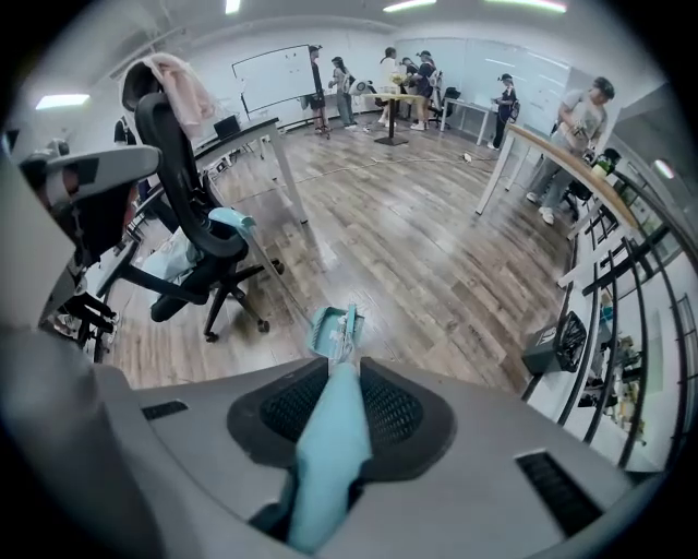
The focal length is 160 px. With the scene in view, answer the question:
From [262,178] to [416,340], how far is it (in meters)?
2.534

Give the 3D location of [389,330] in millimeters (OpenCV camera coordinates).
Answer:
(211, 268, 795)

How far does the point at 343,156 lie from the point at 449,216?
163.8 centimetres

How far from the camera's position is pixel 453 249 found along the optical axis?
100.1 cm

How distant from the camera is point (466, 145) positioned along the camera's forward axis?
2.089m

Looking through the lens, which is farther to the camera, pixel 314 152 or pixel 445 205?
pixel 314 152

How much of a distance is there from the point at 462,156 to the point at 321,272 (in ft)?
8.743

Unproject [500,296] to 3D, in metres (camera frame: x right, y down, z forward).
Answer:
(0.930, 0.118, 0.794)

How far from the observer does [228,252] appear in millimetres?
557

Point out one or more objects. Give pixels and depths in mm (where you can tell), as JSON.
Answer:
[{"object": "dustpan", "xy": [323, 330], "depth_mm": 825}, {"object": "teal broom handle", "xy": [327, 448]}]

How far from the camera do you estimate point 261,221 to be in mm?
1380

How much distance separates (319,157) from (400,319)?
2340 millimetres

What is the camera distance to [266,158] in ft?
7.822

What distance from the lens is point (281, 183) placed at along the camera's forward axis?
1.715 meters

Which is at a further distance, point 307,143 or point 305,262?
point 307,143

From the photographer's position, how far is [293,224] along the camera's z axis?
50.65 inches

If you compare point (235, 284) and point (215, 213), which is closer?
point (215, 213)

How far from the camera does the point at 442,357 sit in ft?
2.274
